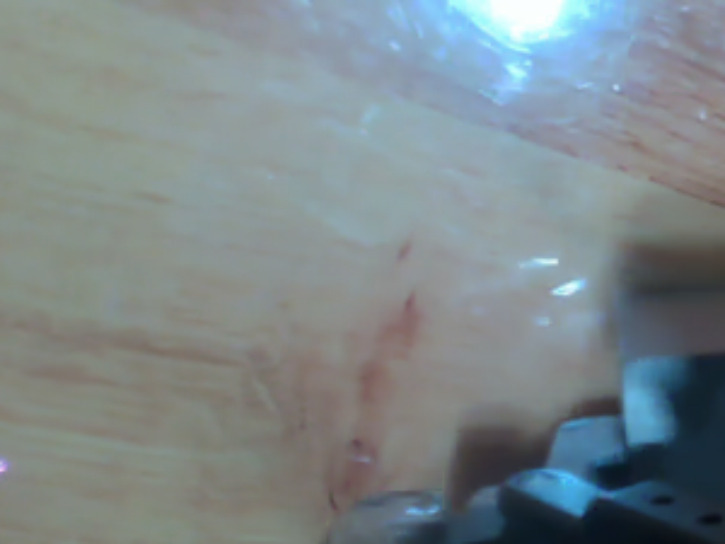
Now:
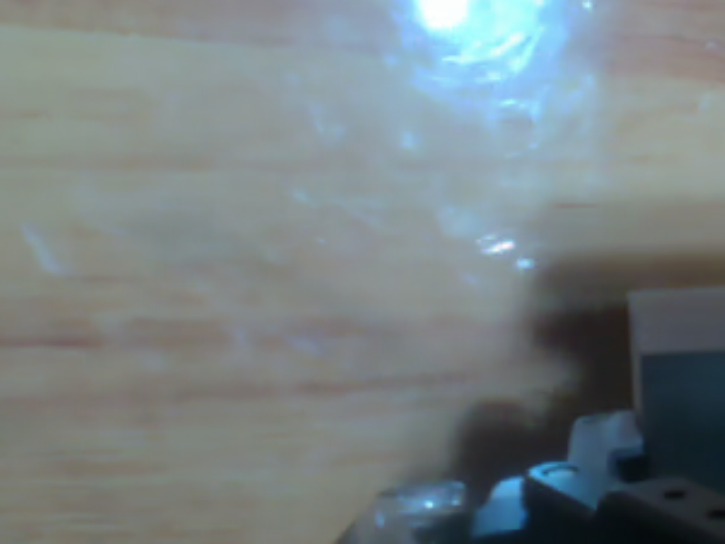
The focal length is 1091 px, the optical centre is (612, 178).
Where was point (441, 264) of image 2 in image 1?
out of view
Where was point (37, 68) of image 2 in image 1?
out of view
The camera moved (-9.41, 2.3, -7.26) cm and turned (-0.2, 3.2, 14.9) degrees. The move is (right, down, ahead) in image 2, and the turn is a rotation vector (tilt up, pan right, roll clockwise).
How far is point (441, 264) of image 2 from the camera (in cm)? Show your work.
In image 1: out of view, so can't triangulate
Depth ≈ 30.3 cm
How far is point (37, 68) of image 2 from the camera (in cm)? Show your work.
In image 1: out of view, so can't triangulate
Depth ≈ 28.9 cm
